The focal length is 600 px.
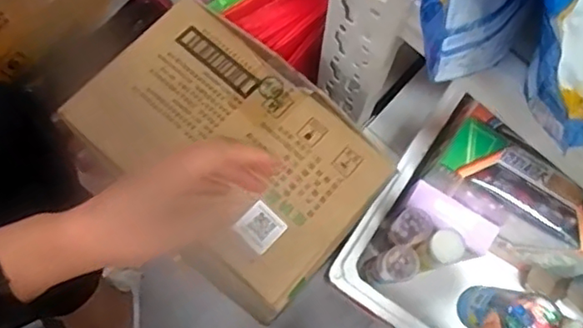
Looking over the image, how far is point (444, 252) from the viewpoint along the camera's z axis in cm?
57.4

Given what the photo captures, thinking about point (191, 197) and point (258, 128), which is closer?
point (191, 197)

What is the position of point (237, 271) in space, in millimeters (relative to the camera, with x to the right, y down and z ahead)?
(-50, 99, 550)

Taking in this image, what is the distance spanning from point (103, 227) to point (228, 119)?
0.743 ft

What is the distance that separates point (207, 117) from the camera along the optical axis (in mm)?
588

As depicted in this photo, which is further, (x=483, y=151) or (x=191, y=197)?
(x=483, y=151)

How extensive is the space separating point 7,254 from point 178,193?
0.371 ft

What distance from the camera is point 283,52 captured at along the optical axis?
68.9 centimetres

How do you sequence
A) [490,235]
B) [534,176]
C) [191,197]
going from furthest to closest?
[490,235] > [534,176] > [191,197]

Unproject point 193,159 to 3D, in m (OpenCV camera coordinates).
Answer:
(-0.065, -0.003, 0.399)

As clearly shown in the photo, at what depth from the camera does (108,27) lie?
0.80 m

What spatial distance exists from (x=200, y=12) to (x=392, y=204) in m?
0.30

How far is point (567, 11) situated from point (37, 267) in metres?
0.34

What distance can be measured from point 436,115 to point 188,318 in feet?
1.55

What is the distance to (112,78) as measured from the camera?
1.916 feet

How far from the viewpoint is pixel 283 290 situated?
1.792ft

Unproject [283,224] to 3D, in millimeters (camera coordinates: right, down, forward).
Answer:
(-8, 57, 563)

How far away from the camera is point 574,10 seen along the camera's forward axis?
27.7 cm

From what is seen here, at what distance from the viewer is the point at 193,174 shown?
0.40 m

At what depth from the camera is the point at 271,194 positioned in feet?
1.87

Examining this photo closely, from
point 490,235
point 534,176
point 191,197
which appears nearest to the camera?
point 191,197

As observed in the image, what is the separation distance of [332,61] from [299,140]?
0.386ft
